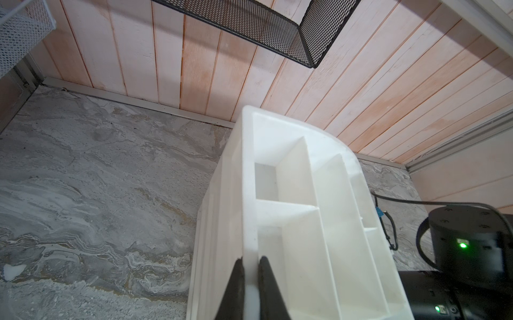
<question>How far from the tips of my gripper is the white organizer near x=252, y=217 in centimeters?</question>
<answer>2.3 cm</answer>
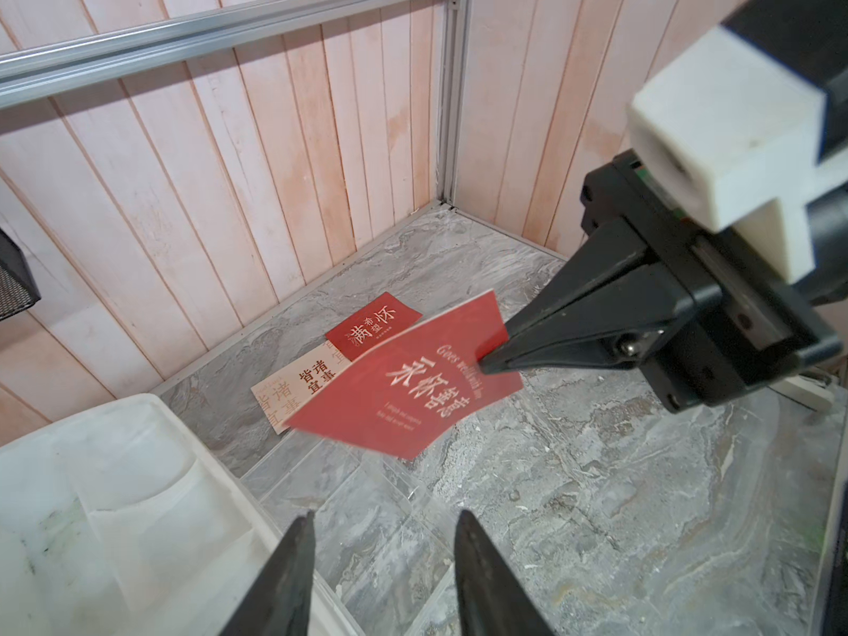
<question>How far from the tips of my gripper is the white organizer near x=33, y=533 in centimeters?</question>
<answer>26.7 cm</answer>
